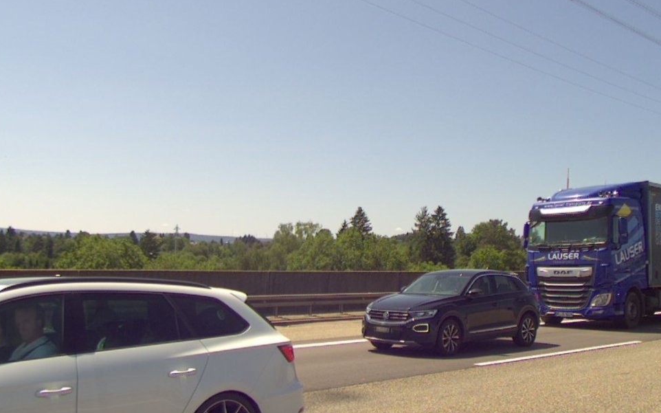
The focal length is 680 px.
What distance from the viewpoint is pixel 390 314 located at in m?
12.3

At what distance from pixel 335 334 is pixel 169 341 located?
454 inches

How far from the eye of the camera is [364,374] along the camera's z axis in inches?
376

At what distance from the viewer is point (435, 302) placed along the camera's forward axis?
1215 centimetres

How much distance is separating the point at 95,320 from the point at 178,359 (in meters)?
0.64

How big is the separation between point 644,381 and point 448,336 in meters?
3.47

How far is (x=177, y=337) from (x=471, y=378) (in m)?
5.99

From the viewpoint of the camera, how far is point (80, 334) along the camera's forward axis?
414 cm

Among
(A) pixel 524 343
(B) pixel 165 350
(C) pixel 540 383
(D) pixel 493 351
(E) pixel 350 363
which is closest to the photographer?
(B) pixel 165 350

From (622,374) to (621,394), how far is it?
1.93 meters

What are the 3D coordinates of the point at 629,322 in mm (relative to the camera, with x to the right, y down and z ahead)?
(7949, 3008, 18404)

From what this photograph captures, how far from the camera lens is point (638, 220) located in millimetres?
18934

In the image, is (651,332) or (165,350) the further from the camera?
(651,332)

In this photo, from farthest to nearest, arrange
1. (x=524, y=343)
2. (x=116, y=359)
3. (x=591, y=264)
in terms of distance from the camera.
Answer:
(x=591, y=264), (x=524, y=343), (x=116, y=359)

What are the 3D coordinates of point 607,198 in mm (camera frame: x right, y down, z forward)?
(7146, -153, 18189)

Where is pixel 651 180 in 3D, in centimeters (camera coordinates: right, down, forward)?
(893, -66, 1965)

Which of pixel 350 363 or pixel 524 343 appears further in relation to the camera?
pixel 524 343

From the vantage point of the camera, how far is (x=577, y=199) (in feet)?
61.5

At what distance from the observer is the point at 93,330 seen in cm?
421

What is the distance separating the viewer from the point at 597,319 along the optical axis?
68.7ft

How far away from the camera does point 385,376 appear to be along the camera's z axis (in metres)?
9.43

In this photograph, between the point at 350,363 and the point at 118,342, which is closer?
the point at 118,342

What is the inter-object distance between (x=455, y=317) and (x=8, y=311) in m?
9.67
